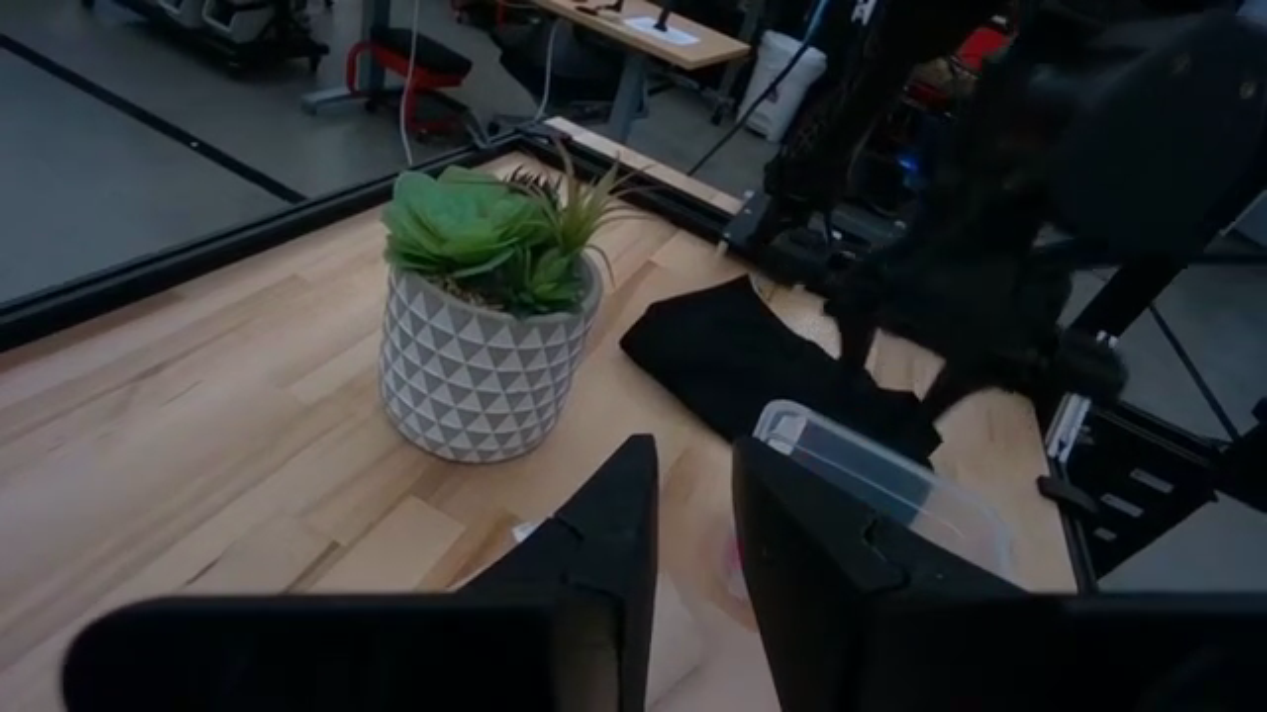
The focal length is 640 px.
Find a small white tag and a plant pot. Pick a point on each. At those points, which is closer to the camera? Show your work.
Small white tag: at (680, 38), depth ≈ 236.0 cm
Plant pot: at (478, 366), depth ≈ 37.9 cm
Comparison: 37.9 < 236.0
Answer: plant pot
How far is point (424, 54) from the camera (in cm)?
283.8
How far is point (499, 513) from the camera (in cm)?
41.2
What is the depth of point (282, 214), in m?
0.564
